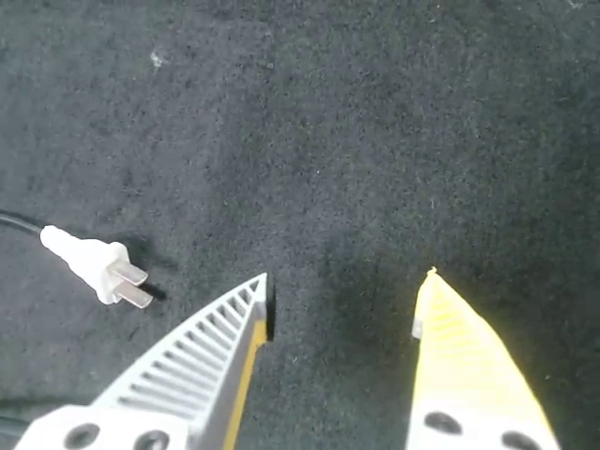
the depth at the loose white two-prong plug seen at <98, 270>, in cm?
16 centimeters
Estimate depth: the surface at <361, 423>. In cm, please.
16 centimeters
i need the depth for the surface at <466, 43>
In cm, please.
17 centimeters
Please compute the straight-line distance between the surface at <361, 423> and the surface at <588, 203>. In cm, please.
12 centimeters
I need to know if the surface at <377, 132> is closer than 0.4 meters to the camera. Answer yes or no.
Yes
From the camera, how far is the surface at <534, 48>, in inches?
7 inches
